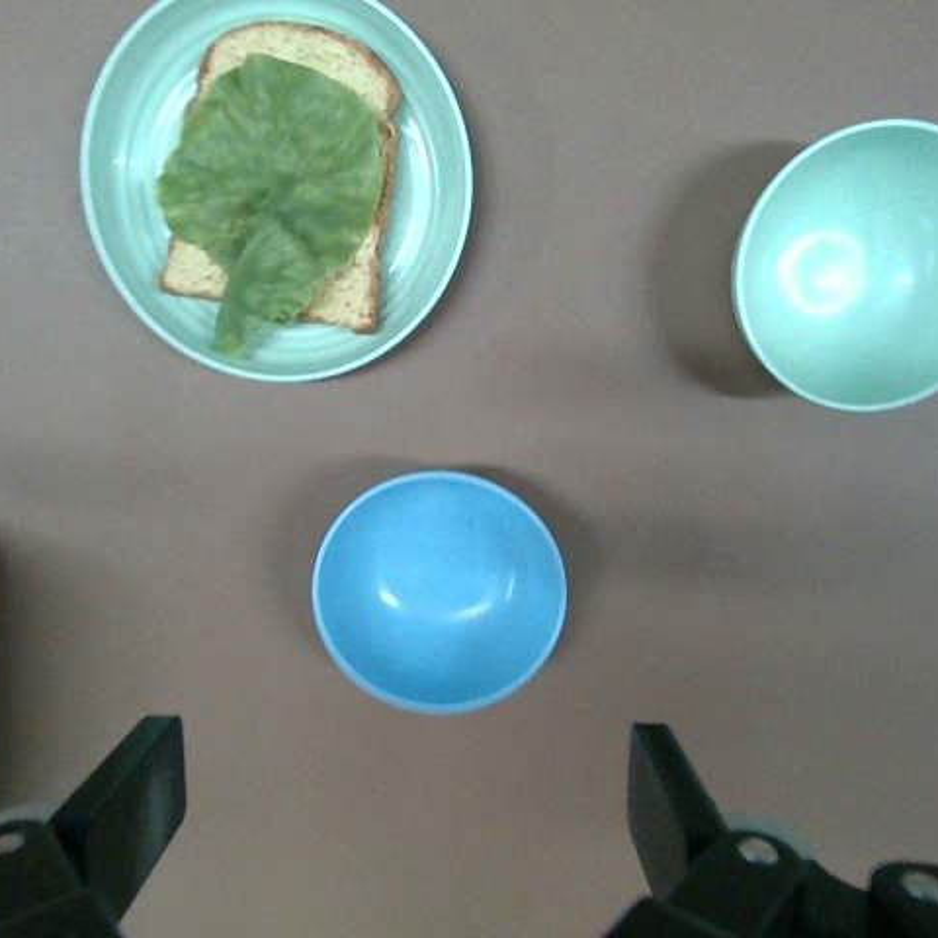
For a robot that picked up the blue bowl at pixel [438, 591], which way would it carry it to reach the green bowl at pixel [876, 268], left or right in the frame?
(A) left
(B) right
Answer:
B
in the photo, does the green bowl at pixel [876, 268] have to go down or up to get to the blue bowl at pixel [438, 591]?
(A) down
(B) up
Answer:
A
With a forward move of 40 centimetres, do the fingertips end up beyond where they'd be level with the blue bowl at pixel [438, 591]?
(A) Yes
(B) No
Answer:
A
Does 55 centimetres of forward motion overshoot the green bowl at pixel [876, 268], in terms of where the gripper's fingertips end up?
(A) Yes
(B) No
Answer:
A
